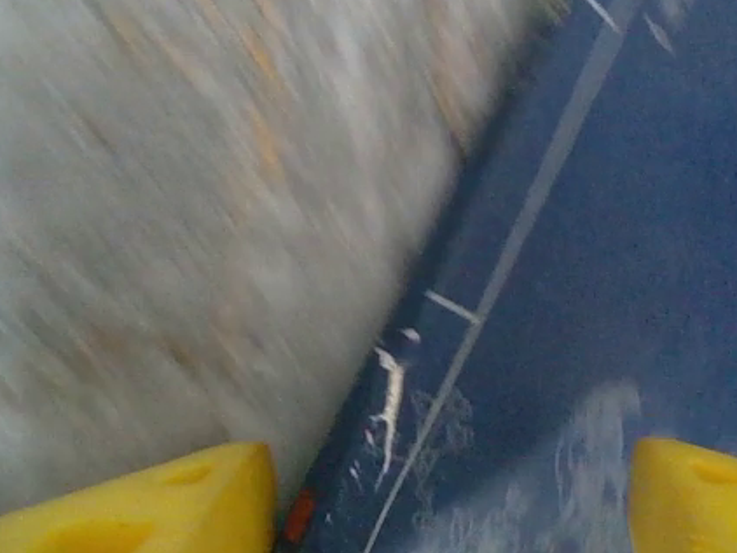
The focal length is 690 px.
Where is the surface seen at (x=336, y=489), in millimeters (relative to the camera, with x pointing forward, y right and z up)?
(97, -4, -29)

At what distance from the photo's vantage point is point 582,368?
103 mm

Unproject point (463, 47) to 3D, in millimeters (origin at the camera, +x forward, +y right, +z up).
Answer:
(98, 14, 34)

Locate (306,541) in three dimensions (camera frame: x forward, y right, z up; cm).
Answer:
(9.7, -0.8, -3.6)

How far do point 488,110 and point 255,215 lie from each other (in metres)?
0.038

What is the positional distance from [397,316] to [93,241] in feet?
0.133

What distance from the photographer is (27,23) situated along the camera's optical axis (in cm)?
8.0

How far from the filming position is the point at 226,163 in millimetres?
90

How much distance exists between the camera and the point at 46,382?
0.087 metres

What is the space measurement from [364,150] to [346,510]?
50 mm

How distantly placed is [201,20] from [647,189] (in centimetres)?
6.9

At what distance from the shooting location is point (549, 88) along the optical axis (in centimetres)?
9.5

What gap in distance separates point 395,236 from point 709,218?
5.2cm

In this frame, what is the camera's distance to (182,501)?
77 mm

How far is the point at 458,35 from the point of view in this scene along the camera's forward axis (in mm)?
98

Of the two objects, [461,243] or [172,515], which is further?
[461,243]

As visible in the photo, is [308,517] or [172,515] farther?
[308,517]

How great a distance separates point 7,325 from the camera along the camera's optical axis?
8.4 centimetres

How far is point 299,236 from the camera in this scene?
94mm

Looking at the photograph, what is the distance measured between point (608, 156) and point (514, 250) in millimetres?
21
